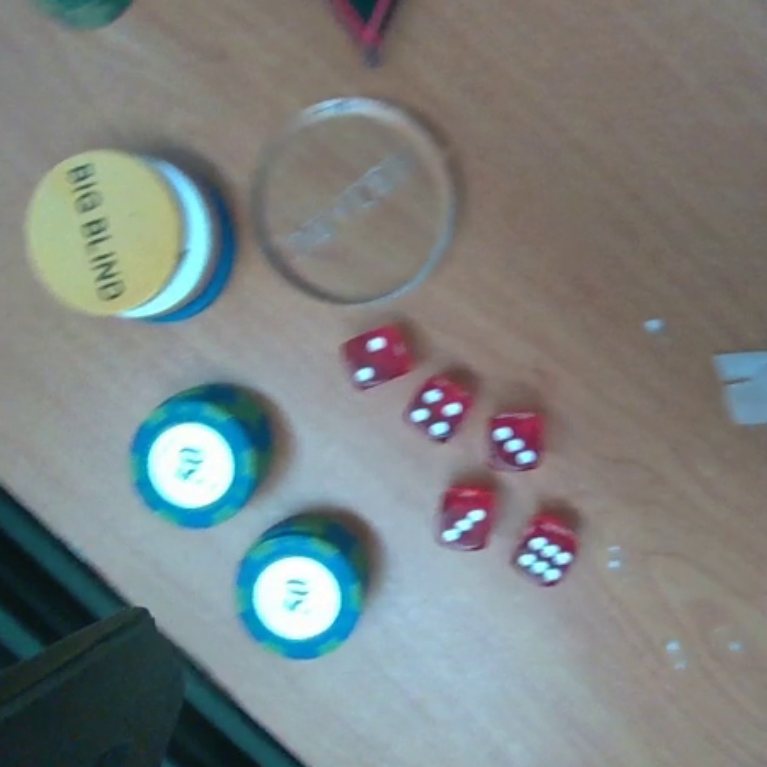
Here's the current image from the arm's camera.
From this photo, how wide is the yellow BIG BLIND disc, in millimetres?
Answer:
48 mm
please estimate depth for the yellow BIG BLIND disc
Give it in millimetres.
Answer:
The camera is 194 mm from the yellow BIG BLIND disc.
